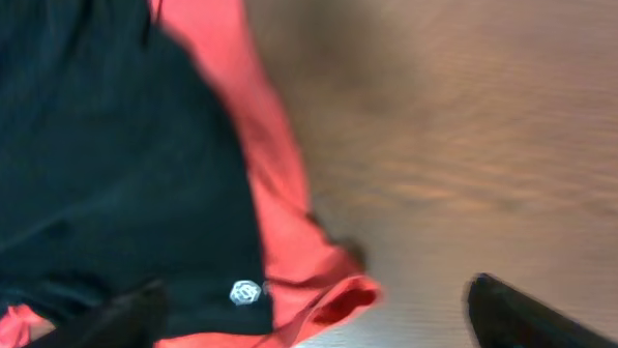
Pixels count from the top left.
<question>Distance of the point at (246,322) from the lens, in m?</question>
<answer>0.249 m</answer>
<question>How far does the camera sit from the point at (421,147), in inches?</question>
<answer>10.8 in</answer>
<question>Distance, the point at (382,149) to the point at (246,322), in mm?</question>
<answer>169 mm</answer>
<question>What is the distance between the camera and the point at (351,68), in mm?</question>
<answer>276 mm</answer>
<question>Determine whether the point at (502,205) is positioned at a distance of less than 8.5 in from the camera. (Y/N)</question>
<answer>N</answer>
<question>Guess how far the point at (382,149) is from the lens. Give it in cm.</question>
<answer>27.3 cm</answer>
